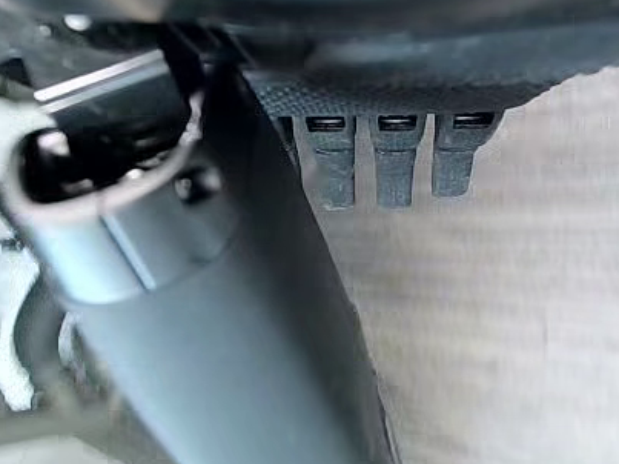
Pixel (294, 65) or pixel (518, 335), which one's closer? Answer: pixel (294, 65)
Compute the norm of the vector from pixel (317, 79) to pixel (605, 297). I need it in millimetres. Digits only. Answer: 601
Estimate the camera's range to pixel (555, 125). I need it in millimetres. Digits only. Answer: 600
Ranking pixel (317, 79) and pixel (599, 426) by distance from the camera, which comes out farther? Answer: pixel (599, 426)
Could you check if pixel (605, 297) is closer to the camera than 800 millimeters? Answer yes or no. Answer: yes
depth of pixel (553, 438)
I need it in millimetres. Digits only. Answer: 553
